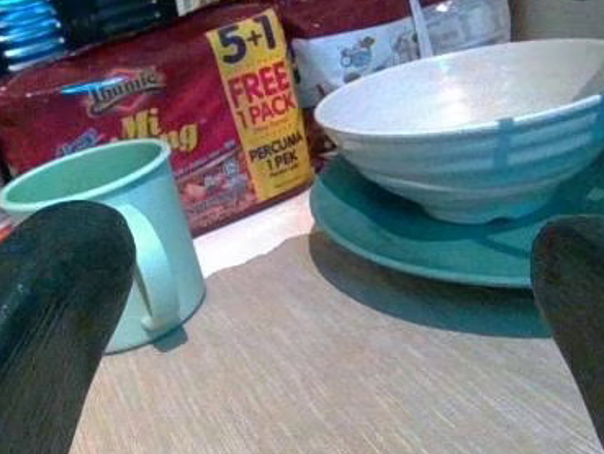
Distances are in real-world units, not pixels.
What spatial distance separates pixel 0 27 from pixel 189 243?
0.999 ft

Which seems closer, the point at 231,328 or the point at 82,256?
the point at 82,256

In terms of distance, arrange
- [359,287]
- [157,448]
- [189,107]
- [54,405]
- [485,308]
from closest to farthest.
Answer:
[54,405]
[157,448]
[485,308]
[359,287]
[189,107]

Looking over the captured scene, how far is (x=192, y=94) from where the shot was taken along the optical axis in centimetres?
38.2

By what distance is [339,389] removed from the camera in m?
0.249

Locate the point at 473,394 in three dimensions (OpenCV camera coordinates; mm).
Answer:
(57, 56, 231)

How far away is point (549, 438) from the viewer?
20.7 cm

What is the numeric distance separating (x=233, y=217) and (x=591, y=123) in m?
0.215

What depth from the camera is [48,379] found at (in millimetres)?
74

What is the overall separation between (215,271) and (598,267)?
28.4cm

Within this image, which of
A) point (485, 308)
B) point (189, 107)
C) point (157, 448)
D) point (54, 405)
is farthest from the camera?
point (189, 107)

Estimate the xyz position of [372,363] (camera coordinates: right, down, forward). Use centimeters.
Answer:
(2.6, 5.1, 25.9)

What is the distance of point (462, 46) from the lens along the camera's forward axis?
0.441 meters

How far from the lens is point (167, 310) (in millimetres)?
281

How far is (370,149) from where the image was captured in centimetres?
29.5

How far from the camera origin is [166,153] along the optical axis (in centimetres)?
30.7

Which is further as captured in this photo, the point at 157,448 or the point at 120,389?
the point at 120,389

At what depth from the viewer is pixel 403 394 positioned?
240 millimetres

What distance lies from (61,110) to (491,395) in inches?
10.20

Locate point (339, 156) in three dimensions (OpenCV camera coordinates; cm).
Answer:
(2.1, -4.0, 37.9)

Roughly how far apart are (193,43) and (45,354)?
33.1 centimetres

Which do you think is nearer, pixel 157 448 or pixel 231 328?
pixel 157 448
